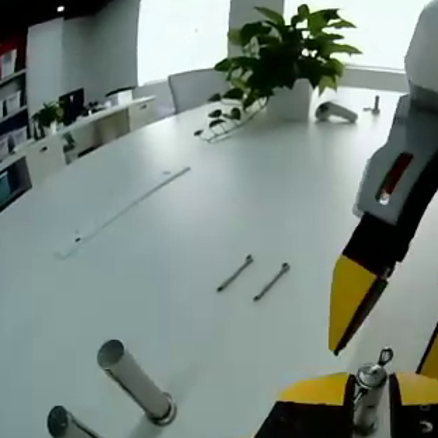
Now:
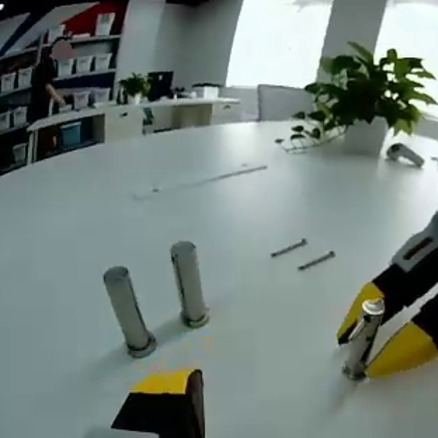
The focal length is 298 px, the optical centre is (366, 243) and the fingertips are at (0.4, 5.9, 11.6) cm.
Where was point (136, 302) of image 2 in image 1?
[92, 434]
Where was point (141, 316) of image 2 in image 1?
out of view
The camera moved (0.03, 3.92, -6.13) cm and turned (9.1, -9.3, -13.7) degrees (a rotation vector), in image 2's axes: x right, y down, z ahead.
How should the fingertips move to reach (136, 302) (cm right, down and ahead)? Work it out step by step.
In image 1: (92, 434)
Lens distortion: too large to triangulate
Depth ≈ 15.1 cm
Right of the camera ≈ -15.3 cm
Down from the camera ≈ 3.9 cm
Offset = (right, down, depth) - fingertips = (-15.3, 3.9, 15.1) - (0.4, 5.9, 11.6) = (-15.7, -2.0, 3.5) cm
If I closed now, would that point be between the fingertips? no
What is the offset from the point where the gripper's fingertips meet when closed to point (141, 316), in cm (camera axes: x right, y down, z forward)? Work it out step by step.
In image 1: out of view, so can't triangulate
Depth ≈ 15.7 cm
Right of the camera ≈ -15.6 cm
Down from the camera ≈ 5.0 cm
Offset = (right, down, depth) - fingertips = (-15.6, 5.0, 15.7) - (0.4, 5.9, 11.6) = (-16.0, -0.9, 4.1) cm
If I closed now, would that point be between the fingertips? no
